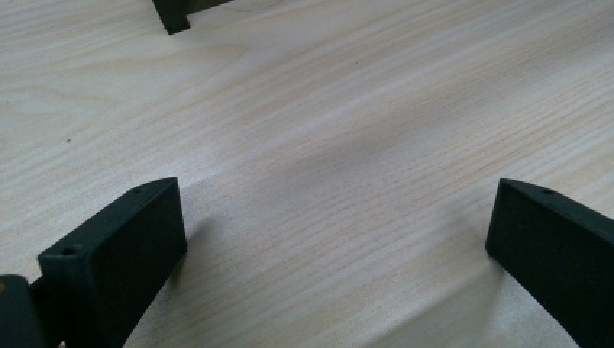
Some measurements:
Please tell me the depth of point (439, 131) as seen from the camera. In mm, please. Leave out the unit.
164
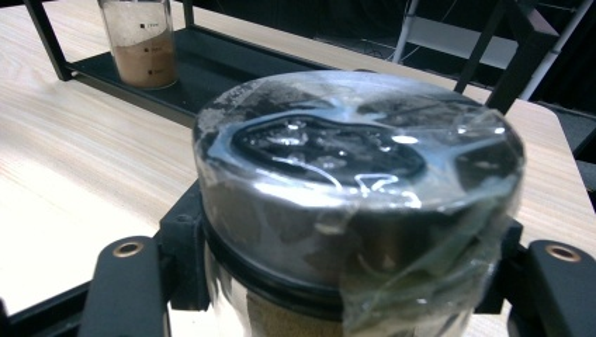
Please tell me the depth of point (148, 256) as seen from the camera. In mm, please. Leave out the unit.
65
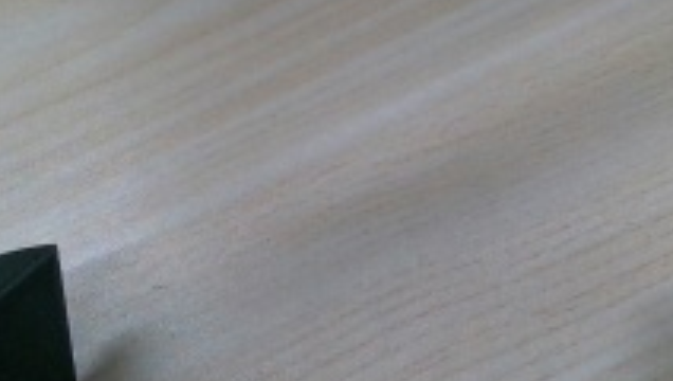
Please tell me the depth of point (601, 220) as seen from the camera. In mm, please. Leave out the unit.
155
